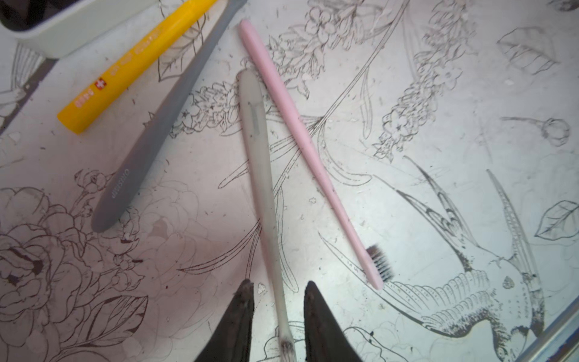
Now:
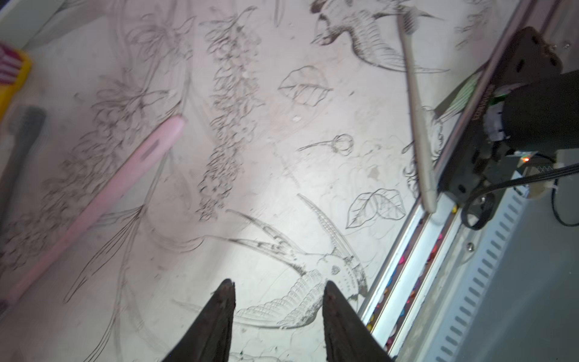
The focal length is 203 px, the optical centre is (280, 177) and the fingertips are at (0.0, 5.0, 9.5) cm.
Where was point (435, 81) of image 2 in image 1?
out of view
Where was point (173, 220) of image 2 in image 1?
[347, 144]
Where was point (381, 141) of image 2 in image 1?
out of view
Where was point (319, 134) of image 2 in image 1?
[530, 109]
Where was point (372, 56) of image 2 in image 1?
out of view
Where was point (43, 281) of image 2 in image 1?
[209, 156]
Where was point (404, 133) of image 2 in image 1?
out of view
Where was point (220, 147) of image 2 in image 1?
[417, 85]
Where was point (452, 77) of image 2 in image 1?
out of view
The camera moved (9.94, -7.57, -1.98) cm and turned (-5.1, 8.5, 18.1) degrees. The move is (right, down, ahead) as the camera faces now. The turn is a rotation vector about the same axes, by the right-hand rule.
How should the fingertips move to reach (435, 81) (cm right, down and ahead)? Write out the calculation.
In image 1: out of view, so can't triangulate
Estimated depth ~ 21.2 cm
Right of the camera ~ 16.4 cm
Down from the camera ~ -9.4 cm
From the fingertips = (right, down, depth) - fingertips = (16.4, -9.4, 21.2) - (0.0, 5.0, 9.5) = (16.4, -14.4, 11.7) cm
Between the fingers? no
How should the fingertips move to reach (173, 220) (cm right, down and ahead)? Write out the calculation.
In image 1: (347, 144)
Lens distortion: small
With the camera's turn undone = (347, 144) rotated by (5.1, -8.5, -18.1) degrees = (300, 112)
Disparity in x = 300 - 173 = 127 px
Pixels from centre = 300 - 280 = 20 px
Depth = (focal length * move right - pixels from centre * move ahead) / disparity = (203 * 9.94 - 20 * (-1.98)) / 127 = (2017.82 - (-39.6)) / 127 = 2057.42 / 127 = 16.2 cm
Right of the camera ~ -8.5 cm
Down from the camera ~ 3.2 cm
From the fingertips = (right, down, depth) - fingertips = (-8.5, 3.2, 16.2) - (0.0, 5.0, 9.5) = (-8.5, -1.8, 6.7) cm
Between the fingers? no
